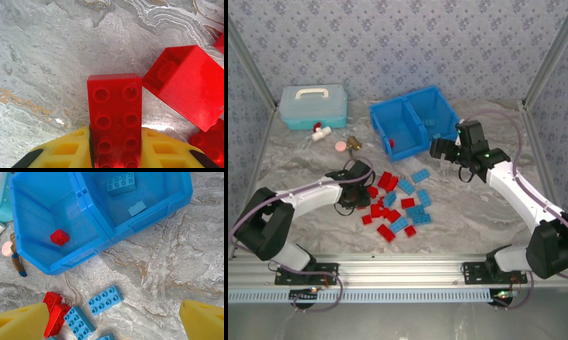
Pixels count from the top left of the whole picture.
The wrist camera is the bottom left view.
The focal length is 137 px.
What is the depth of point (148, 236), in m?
0.28
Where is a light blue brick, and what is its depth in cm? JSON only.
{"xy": [120, 182], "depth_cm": 30.8}
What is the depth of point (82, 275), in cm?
31.1
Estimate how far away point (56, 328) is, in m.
0.28
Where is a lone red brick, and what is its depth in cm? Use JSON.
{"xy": [59, 237], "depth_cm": 31.9}
